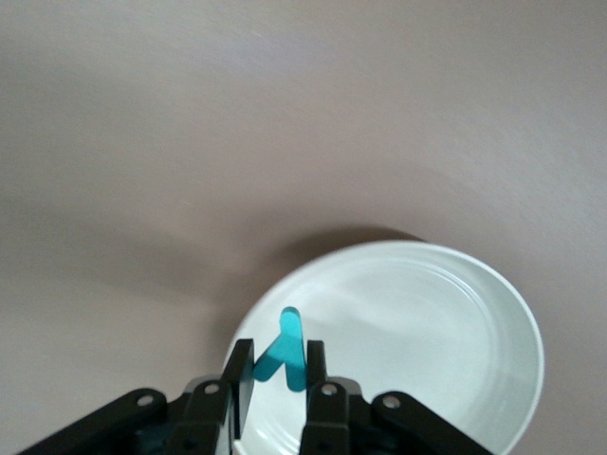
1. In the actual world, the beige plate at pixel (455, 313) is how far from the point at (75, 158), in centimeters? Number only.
24.1
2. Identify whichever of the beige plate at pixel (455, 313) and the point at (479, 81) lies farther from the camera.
beige plate at pixel (455, 313)
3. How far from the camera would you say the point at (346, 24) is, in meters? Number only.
0.189
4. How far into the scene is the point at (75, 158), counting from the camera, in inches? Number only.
7.8
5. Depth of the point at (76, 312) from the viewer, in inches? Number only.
8.8
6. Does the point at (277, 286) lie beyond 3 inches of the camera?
Yep.
